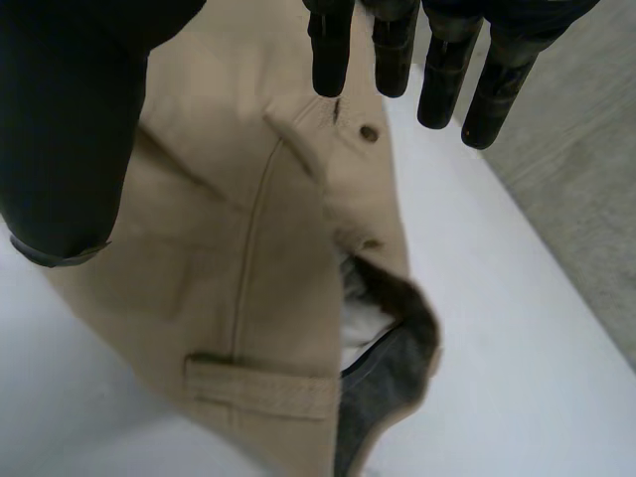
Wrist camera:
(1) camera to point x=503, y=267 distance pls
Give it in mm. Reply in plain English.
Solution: The image puts point x=503, y=267 at a depth of 425 mm.
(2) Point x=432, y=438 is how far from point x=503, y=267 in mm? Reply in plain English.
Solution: Taking depth into account, point x=503, y=267 and point x=432, y=438 are 260 mm apart.
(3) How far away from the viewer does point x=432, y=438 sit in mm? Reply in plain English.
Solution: In this image, the depth of point x=432, y=438 is roughly 220 mm.
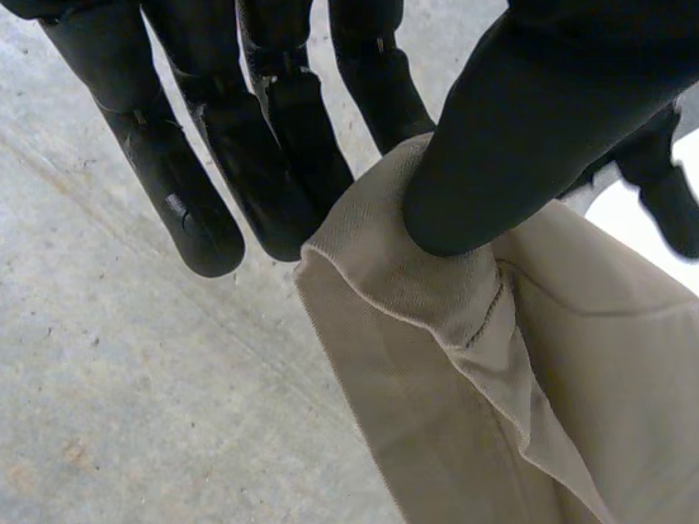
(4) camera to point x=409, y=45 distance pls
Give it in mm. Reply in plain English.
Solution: The image puts point x=409, y=45 at a depth of 971 mm.
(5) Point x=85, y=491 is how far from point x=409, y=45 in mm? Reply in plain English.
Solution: Taking depth into account, point x=409, y=45 and point x=85, y=491 are 912 mm apart.
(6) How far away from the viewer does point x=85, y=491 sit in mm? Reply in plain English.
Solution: In this image, the depth of point x=85, y=491 is roughly 607 mm.
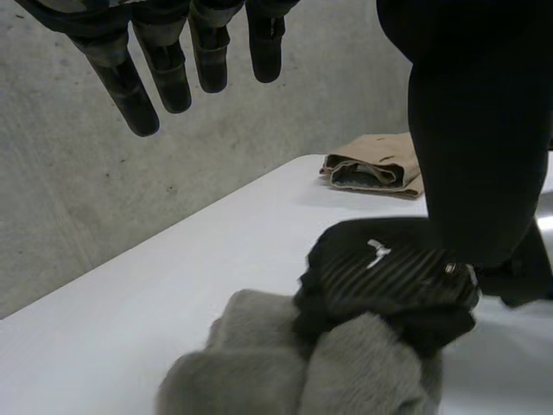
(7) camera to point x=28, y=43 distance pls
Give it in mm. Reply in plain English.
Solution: The image puts point x=28, y=43 at a depth of 534 mm.
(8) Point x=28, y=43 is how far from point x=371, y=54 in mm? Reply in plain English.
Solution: Taking depth into account, point x=371, y=54 and point x=28, y=43 are 1103 mm apart.
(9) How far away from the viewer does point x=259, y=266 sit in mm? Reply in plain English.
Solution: In this image, the depth of point x=259, y=266 is roughly 493 mm.
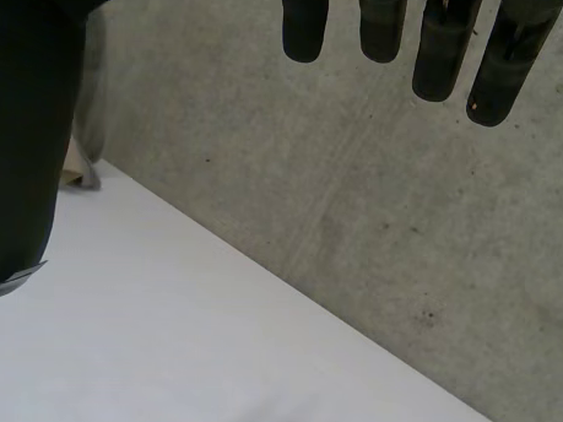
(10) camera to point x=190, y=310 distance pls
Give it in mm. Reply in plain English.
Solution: The image puts point x=190, y=310 at a depth of 521 mm.
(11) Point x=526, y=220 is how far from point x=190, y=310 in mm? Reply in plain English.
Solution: Taking depth into account, point x=190, y=310 and point x=526, y=220 are 423 mm apart.
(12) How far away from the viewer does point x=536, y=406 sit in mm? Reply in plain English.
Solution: In this image, the depth of point x=536, y=406 is roughly 594 mm.
